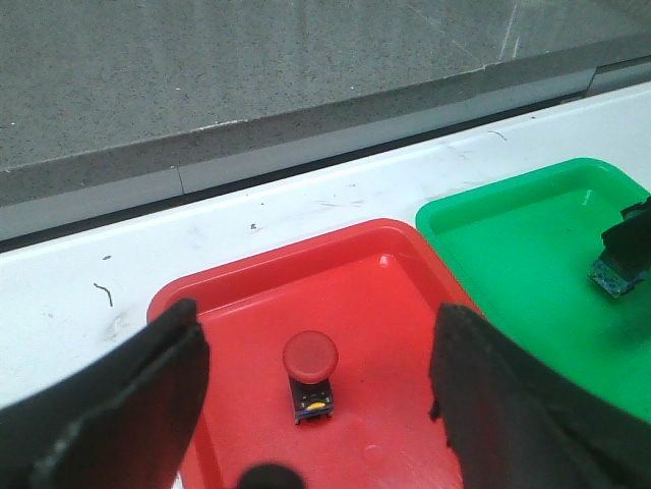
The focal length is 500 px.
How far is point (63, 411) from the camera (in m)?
0.068
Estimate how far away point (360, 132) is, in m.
0.601
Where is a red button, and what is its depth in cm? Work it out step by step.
Location: (310, 356)
Edges: (283, 357), (338, 357)
Span in pixels = 338 - 283 = 55 px
True span ≈ 3.7 cm
Depth = focal length × true span / span in pixels = 500 × 3.7 / 55 = 33.6 cm
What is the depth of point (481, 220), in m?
0.545
